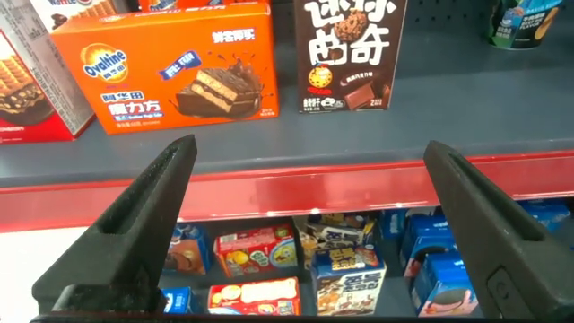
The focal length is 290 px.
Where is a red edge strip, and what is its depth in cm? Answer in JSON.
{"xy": [291, 191], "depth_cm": 23.5}
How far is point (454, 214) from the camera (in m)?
0.104
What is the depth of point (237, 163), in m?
0.235
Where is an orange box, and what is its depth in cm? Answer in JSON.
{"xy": [172, 67], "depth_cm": 24.1}
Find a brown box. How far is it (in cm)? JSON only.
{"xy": [350, 30], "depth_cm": 23.3}
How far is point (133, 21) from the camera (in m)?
0.221
